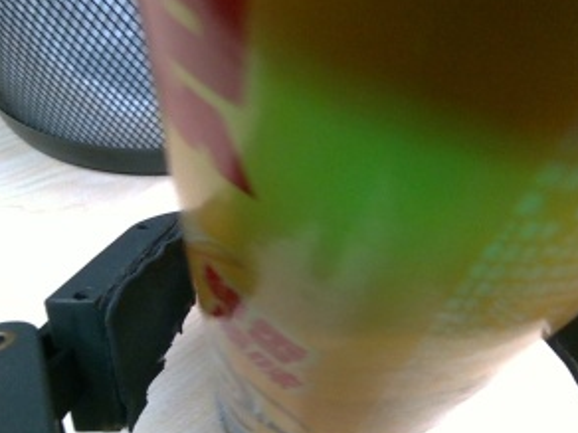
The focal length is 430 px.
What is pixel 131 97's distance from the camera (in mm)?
183

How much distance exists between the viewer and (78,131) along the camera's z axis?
19.9 centimetres

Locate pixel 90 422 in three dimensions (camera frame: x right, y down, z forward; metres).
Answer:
(-0.031, 0.032, 0.069)

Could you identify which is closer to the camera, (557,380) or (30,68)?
(557,380)

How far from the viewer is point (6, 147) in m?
0.225

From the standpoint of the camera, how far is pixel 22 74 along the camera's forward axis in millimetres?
183

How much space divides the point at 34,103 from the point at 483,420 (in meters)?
0.221

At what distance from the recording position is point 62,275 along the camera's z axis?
17.9 cm

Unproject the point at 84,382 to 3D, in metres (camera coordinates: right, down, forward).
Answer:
(-0.031, 0.025, 0.068)

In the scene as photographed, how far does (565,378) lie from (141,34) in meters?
0.206

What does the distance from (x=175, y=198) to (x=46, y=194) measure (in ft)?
0.190

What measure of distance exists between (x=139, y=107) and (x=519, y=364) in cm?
18.7

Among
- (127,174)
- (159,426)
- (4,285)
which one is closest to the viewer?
(159,426)

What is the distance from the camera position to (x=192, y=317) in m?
0.170

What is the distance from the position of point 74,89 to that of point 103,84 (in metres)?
0.014

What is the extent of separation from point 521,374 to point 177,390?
0.127m

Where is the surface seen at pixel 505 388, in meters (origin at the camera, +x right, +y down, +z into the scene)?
(0.081, 0.064, 0.154)

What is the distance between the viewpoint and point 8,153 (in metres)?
0.222

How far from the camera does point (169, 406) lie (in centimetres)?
14.8

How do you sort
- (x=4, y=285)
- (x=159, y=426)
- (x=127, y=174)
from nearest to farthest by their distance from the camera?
(x=159, y=426) < (x=4, y=285) < (x=127, y=174)

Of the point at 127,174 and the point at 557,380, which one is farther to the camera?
the point at 127,174

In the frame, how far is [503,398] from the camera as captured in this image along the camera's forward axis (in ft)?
0.496
